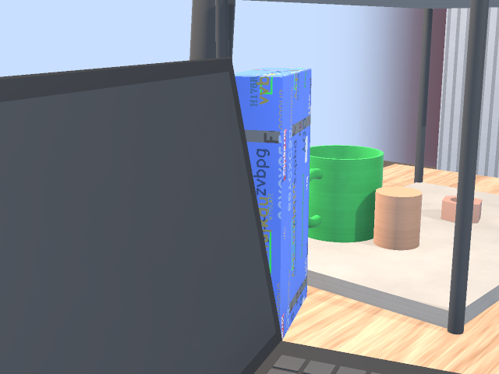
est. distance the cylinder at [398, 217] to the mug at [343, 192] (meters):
0.056
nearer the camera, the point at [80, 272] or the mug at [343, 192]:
point at [80, 272]
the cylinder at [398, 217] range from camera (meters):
0.620
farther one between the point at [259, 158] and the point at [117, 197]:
point at [259, 158]
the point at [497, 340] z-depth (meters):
0.477
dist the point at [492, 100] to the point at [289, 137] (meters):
0.828
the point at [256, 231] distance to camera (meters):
0.429
